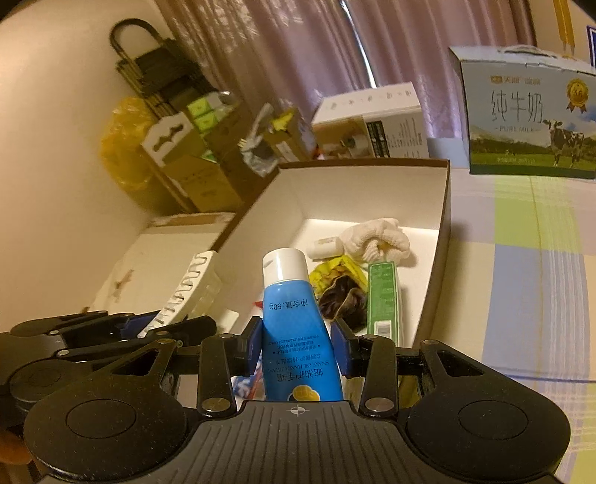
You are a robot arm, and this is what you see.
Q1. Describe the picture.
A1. A black gripper holds a blue tube with a white cap in front of an open box of small items, beside a table with a checked cloth and cartons in the background.

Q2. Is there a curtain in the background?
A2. Yes, there is.

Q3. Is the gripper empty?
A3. No, the gripper is holding something.

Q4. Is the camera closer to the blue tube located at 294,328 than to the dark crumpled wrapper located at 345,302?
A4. Yes

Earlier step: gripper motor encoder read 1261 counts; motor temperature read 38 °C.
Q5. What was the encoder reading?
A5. The encoder read 1261 counts.

